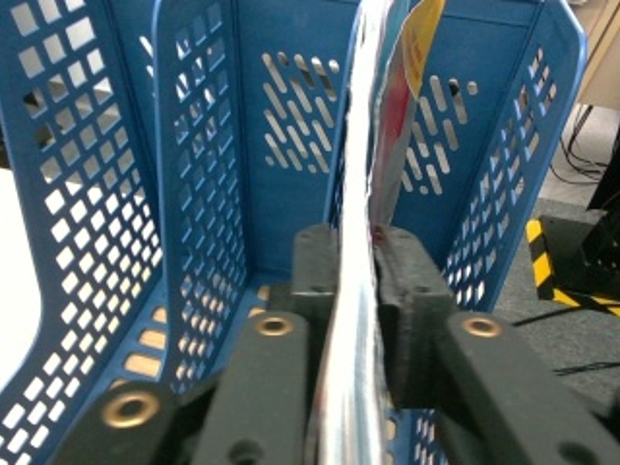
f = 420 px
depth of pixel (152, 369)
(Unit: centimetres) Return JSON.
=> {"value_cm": 34.2}
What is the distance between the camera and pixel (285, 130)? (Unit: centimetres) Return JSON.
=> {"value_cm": 29.2}
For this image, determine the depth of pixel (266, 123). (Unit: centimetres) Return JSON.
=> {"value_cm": 29.1}
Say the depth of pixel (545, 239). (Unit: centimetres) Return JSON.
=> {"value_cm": 131.3}
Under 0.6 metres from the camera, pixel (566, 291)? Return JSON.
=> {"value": false}
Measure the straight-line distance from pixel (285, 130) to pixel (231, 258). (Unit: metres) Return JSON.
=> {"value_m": 0.110}
